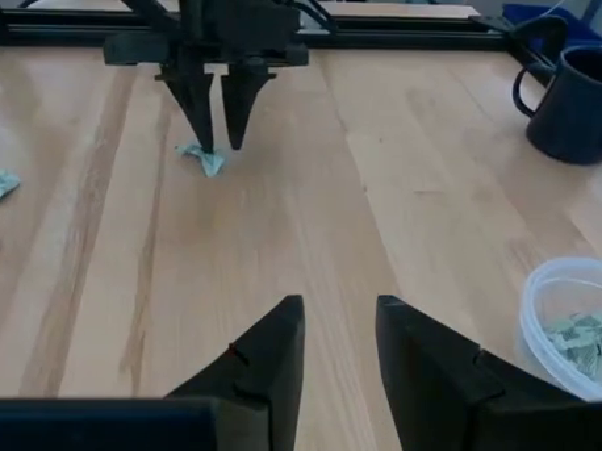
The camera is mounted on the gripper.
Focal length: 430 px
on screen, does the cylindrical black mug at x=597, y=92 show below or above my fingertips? above
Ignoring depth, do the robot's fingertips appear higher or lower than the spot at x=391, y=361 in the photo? higher
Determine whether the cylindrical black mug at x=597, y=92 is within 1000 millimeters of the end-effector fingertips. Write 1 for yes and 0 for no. 1
